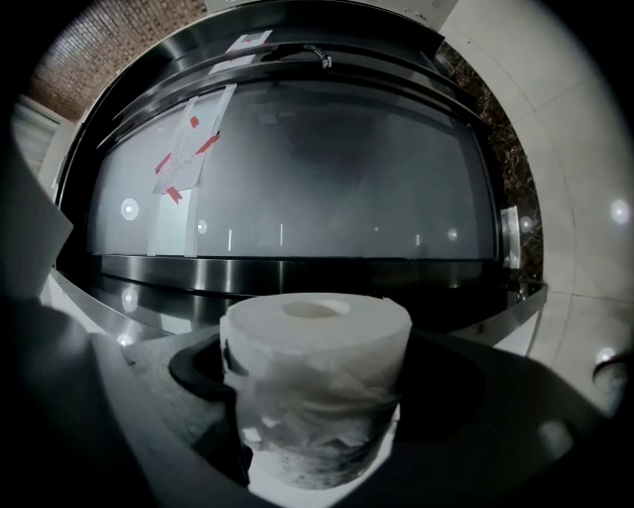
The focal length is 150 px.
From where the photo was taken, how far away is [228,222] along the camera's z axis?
381 mm

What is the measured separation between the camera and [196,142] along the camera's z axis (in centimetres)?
38.3

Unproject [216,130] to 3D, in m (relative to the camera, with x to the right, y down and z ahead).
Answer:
(-0.366, -0.443, 0.387)

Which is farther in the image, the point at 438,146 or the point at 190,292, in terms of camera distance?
the point at 438,146

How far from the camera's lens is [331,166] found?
0.393 metres

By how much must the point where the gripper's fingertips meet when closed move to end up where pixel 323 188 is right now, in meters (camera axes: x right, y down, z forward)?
(0.022, -0.232, 0.285)

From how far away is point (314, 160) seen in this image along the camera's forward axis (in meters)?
0.392

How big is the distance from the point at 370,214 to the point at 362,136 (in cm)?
26.8

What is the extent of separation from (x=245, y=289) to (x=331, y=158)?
0.435 meters

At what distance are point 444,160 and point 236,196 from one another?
738 millimetres

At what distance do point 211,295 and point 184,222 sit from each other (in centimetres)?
24.7

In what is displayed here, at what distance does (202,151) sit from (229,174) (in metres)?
0.174

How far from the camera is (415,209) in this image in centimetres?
40.1

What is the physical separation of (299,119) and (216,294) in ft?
1.954

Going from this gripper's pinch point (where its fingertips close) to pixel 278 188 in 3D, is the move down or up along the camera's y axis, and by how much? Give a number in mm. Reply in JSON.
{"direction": "up", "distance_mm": 234}

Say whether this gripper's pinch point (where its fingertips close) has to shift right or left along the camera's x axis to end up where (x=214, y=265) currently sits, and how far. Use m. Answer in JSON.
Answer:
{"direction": "left", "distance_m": 0.275}

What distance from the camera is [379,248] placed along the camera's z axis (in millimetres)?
393

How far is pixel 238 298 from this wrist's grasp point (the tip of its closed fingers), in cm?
32.9

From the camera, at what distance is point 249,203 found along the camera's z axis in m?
0.385

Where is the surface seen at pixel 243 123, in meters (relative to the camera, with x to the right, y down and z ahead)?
(-0.260, -0.452, 0.391)

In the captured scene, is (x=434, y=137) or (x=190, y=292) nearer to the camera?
(x=190, y=292)

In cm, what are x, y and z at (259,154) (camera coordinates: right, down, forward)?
(-17.8, -30.0, 38.8)

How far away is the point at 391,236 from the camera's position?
39.6cm

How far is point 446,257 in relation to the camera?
0.403 m
